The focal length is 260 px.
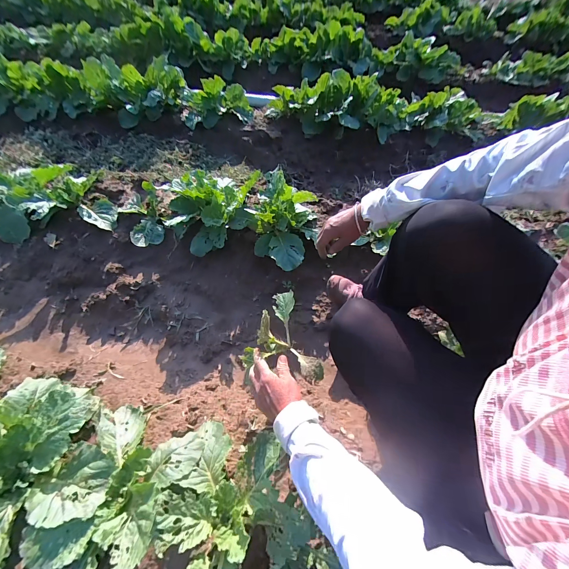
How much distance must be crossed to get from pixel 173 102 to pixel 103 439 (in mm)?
1361

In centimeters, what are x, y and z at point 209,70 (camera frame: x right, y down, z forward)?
(-47.8, -136.0, 165.9)

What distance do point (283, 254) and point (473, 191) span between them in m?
0.480

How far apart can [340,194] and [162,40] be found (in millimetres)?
1597

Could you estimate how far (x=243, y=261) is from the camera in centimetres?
78.6

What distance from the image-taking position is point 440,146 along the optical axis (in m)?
1.014

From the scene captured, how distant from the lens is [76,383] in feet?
2.047

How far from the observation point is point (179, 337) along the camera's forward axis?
2.376 ft

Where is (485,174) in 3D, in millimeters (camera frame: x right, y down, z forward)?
(262, -143, 339)

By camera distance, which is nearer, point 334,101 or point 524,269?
point 524,269

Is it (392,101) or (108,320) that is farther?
(392,101)

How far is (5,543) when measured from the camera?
402 millimetres

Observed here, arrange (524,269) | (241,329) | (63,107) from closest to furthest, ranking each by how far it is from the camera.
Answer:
(524,269) < (241,329) < (63,107)

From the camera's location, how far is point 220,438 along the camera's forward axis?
516 millimetres

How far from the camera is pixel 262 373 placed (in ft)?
1.452

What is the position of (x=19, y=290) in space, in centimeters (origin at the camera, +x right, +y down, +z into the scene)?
(-81.5, 2.0, 80.4)

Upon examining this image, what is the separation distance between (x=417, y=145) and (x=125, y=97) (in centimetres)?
126.4

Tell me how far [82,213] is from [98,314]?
337mm

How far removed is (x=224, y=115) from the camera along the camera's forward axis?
1.173 meters

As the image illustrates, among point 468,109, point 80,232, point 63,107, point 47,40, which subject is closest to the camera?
point 80,232

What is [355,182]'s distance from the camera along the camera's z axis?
3.305 feet

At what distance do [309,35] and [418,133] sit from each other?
3.109 feet

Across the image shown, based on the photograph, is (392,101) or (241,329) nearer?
(241,329)
